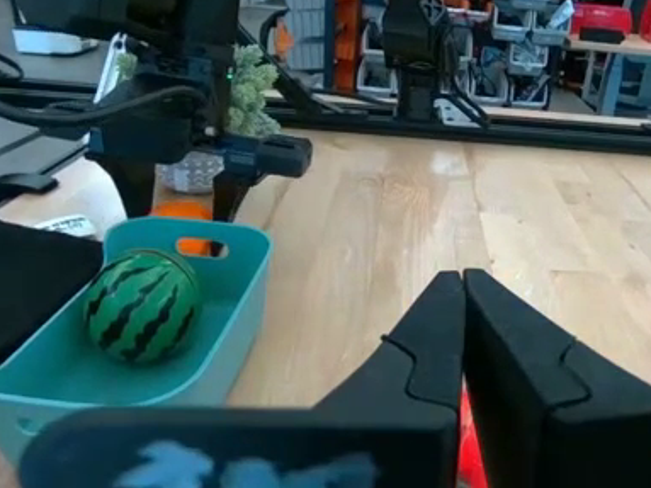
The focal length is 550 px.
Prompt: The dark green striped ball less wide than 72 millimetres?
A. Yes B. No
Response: A

